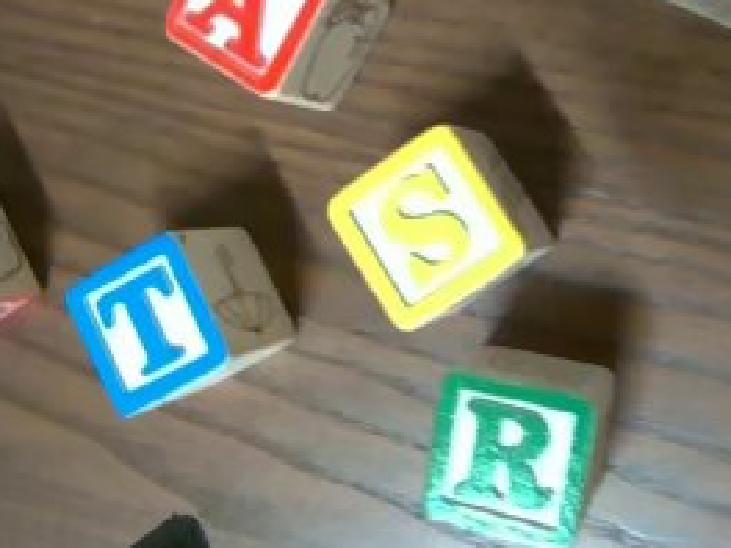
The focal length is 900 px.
Q1. What's the distance to the point at (x=84, y=200) from the camera position? Measure in mm. Answer in a sentence.
A1. It's 236 millimetres away.

Q2. Quick one: depth of the point at (x=139, y=530)? Measure in mm. Tell me briefly.
A2. Close to 238 millimetres.

Q3. Depth of the point at (x=281, y=535) from the viewer? Measure in mm. Tell me briefly.
A3. 222 millimetres from the camera.

Q4. Is the gap between the camera and the point at (x=552, y=26) smaller than 80 millimetres? Write 1 for yes and 0 for no.
A4. 0

Q5. What's the range from the camera to the point at (x=308, y=347)? Measure in mm. Answer in a sentence.
A5. I'd estimate 216 millimetres.

Q6. Which is nearer to us in this shot, the point at (x=372, y=435) or the point at (x=718, y=244)? Answer in a sentence.
A6. It looks like the point at (x=718, y=244) is nearer.

